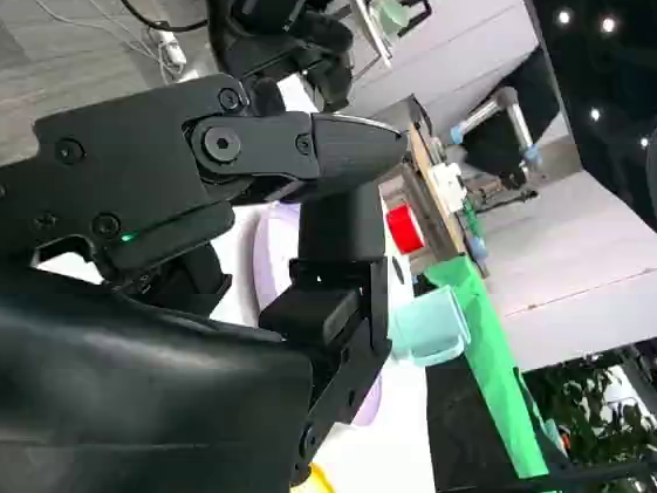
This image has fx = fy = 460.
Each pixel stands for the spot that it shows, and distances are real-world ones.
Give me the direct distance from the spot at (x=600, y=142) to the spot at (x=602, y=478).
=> 150.2 in
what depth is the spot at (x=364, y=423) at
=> 13.3 in
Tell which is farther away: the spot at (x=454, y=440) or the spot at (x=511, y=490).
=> The spot at (x=454, y=440)
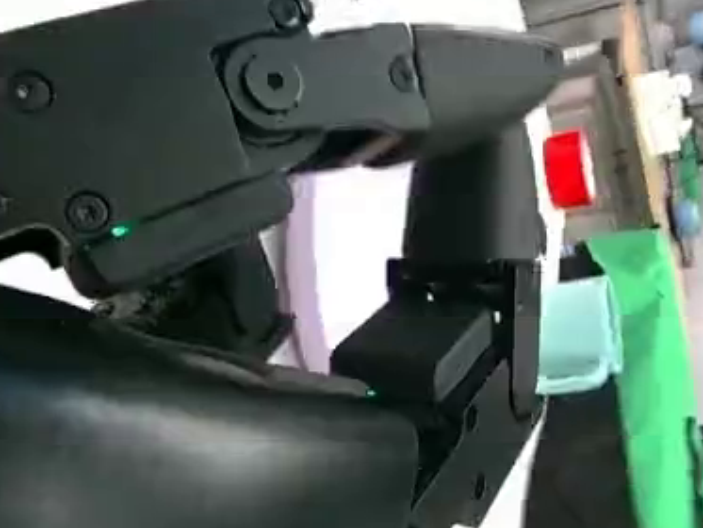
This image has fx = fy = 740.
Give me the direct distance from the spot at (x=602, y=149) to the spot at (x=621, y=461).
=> 51.7 in
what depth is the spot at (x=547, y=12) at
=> 96.4 in
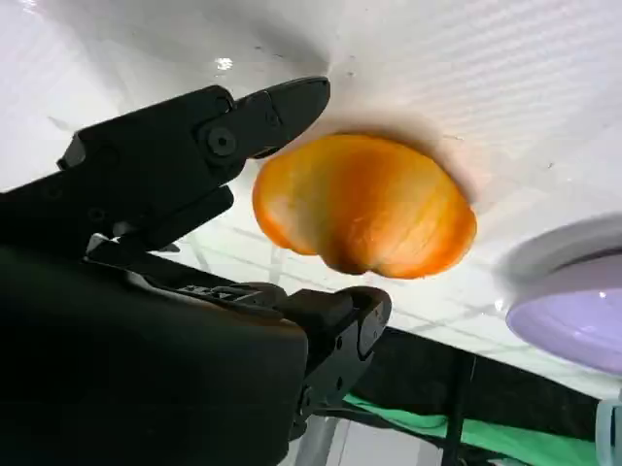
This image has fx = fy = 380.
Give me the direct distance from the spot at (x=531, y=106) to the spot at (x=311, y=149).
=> 2.9 in
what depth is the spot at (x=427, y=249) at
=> 6.0 in
